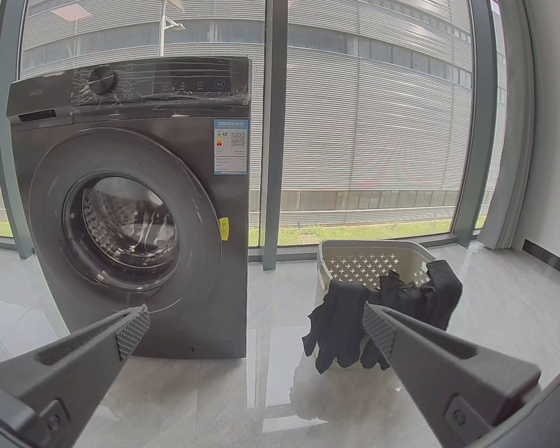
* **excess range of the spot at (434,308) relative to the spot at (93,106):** 19 cm
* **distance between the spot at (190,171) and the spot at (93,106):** 25 cm
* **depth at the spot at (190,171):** 38 cm
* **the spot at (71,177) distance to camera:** 35 cm
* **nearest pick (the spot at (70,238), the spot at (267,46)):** the spot at (70,238)
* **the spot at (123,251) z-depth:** 54 cm
